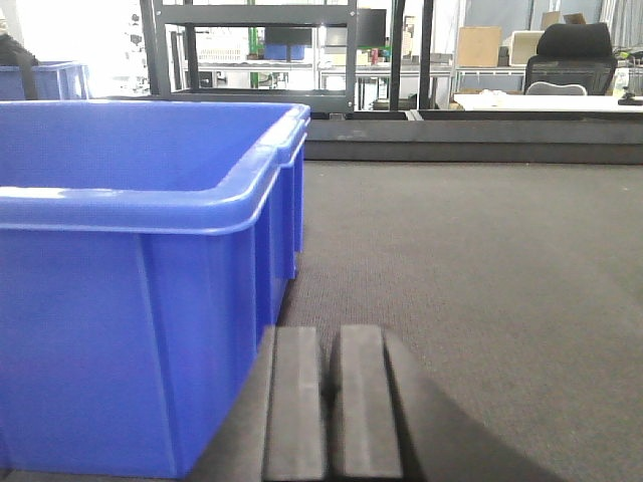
Of the two, the point at <281, 445> and the point at <489, 138>, the one nearest the camera is the point at <281, 445>.
Depth comparison of the point at <419, 295> and the point at <552, 105>: the farther is the point at <552, 105>.
The distance from the camera to the point at <549, 404> is 34 cm.
Along the camera's viewing axis, the point at <553, 37> is 291 cm out.
The estimated distance from the point at <552, 105> to the point at <553, 37> is 90 cm.
The point at <320, 316> appears at a camera distance of 45 cm.
distance from the point at <281, 445> to the point at <549, 404> is roughly 32 cm
